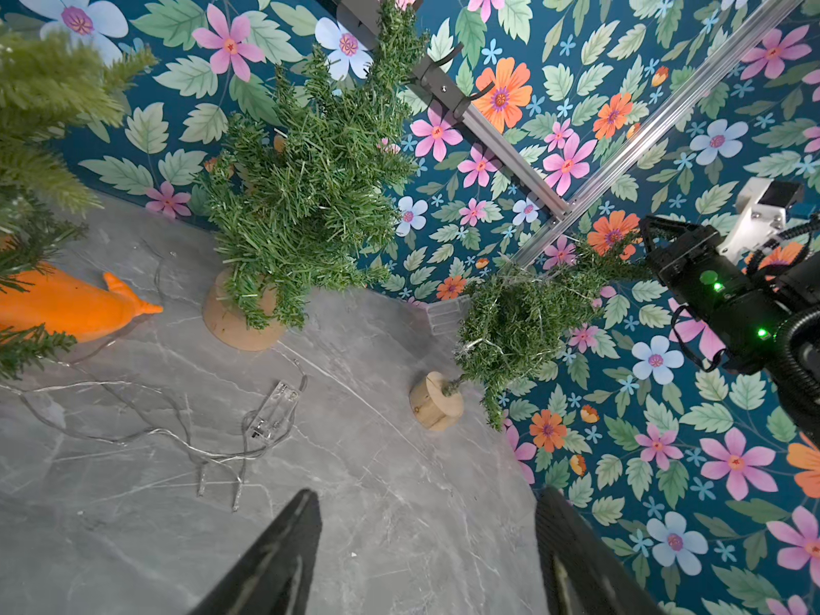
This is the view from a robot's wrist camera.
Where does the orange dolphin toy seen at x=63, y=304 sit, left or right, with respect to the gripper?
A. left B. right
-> A
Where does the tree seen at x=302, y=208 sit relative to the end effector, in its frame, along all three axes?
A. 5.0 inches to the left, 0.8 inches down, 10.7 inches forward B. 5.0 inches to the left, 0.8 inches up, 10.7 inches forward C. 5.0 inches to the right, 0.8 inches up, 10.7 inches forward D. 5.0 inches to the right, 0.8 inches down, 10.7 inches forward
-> B
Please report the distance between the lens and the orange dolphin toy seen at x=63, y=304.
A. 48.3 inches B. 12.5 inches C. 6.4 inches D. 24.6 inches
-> B
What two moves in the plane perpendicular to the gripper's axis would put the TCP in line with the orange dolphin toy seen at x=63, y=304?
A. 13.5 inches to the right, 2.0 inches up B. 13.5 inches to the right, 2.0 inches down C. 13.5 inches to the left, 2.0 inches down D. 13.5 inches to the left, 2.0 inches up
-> C
